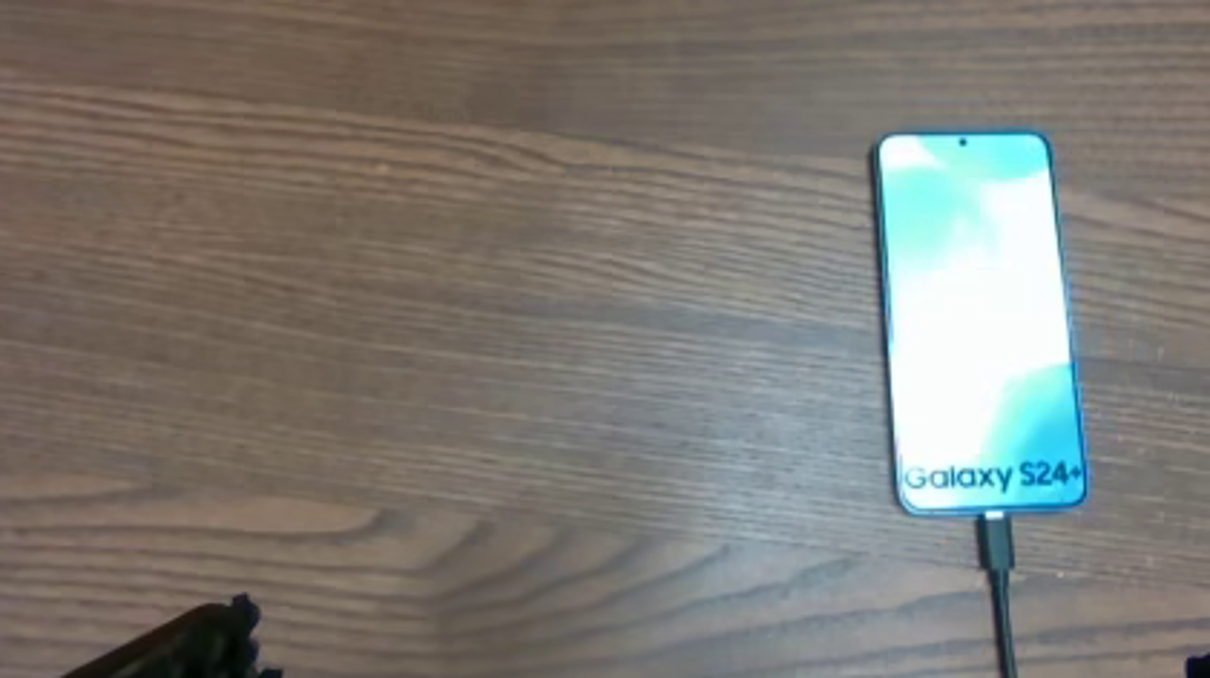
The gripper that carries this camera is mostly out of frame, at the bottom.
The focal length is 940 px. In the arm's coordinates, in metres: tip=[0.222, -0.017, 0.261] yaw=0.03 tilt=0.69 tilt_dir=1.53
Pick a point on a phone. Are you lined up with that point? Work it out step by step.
Phone: at (987, 429)
Going straight down, the gripper lands at: (662, 577)
Gap right in the picture ≈ 0.128 m
Gap up in the picture ≈ 0.057 m
Picture right, in the arm's axes = (cos(yaw), sin(yaw)) = (cos(0.03), sin(0.03)) = (1.000, 0.030)
Picture up, in the arm's axes = (-sin(yaw), cos(yaw)) = (-0.030, 1.000)
Move = gap right × picture right + gap up × picture up = 0.128 × (1.000, 0.030) + 0.057 × (-0.030, 1.000) = (0.126, 0.061) m
New position = tip + move = (0.222, -0.017) + (0.126, 0.061) = (0.348, 0.044) m
Length of the move = √(0.126² + 0.061²) = 0.140 m
Lined up (within 0.02 m)? 0.140 ≥ 0.02, so no
